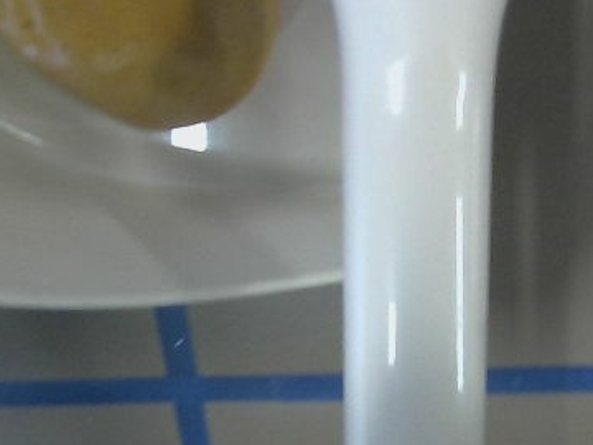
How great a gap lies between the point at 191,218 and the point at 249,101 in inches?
1.51

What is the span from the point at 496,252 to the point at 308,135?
0.205 feet

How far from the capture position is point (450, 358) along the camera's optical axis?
0.406ft

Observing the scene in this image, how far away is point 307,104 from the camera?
20.2 cm

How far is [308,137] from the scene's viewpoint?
8.09 inches

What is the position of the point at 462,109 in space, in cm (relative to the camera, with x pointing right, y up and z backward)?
(2.6, 1.8, -12.0)

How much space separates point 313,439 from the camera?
249mm

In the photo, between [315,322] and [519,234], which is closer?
[519,234]

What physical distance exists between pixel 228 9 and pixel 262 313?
100 millimetres

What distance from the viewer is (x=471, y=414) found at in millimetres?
127

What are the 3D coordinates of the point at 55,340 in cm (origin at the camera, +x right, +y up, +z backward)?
(-7.7, -3.8, -24.7)

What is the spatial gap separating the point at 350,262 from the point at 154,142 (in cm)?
10.2

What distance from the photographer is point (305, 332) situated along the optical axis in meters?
0.233

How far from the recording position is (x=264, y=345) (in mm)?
238

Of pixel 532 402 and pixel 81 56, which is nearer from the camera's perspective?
pixel 81 56

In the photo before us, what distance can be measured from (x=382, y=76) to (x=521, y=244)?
10.7 cm

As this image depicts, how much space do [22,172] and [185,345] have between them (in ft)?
0.230

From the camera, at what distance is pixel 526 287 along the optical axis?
21.6 cm

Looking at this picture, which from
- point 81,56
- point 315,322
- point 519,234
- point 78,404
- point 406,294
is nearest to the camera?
point 406,294

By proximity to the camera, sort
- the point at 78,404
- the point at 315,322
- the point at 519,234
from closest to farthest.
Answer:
the point at 519,234 < the point at 315,322 < the point at 78,404

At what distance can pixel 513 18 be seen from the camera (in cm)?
18.6

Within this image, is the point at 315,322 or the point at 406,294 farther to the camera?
the point at 315,322

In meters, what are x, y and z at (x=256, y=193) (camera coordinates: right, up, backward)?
(-0.011, 0.008, -0.214)
